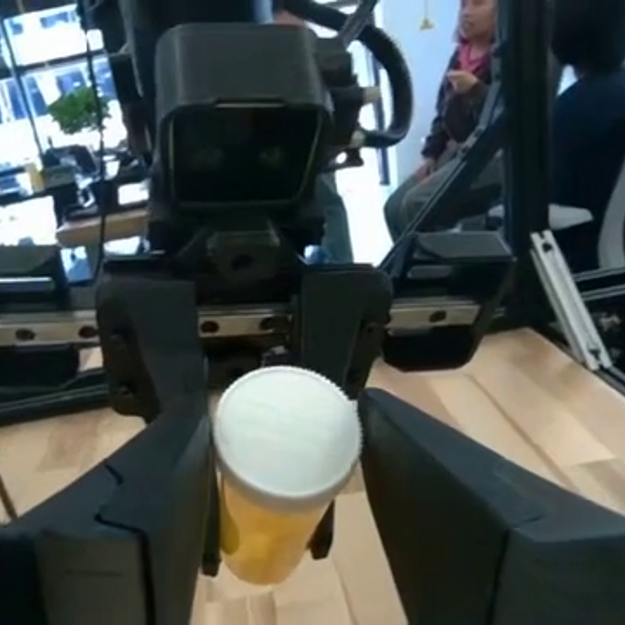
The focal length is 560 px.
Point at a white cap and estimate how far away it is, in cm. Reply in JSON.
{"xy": [285, 419], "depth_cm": 10.0}
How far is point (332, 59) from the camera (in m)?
0.166
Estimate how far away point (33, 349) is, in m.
0.196
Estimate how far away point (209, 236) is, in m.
0.182
